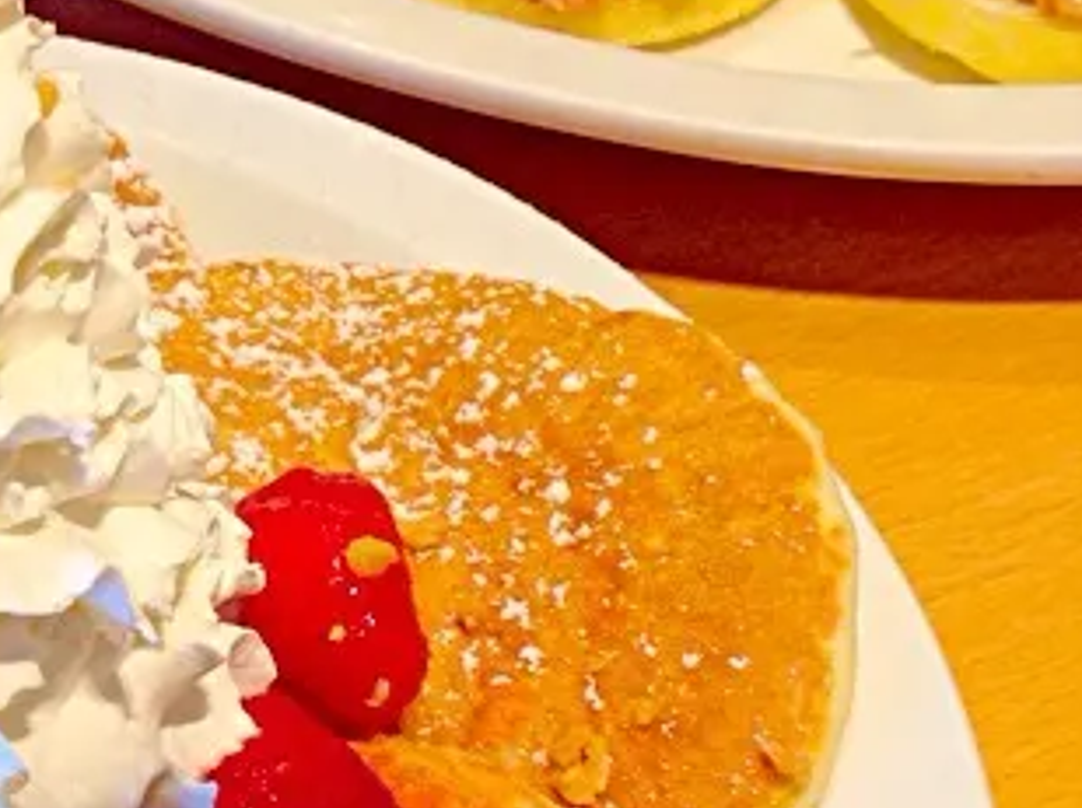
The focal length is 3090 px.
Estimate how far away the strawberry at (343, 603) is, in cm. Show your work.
Opposite edges: (297, 468), (358, 739)
Physical size ≈ 2.9 cm
Size in pixels = sqrt((358 - 297)^2 + (739 - 468)^2) = 278 px
Depth = focal length * physical size / size in pixels = 3090 * 2.9 / 278 = 32.2 cm
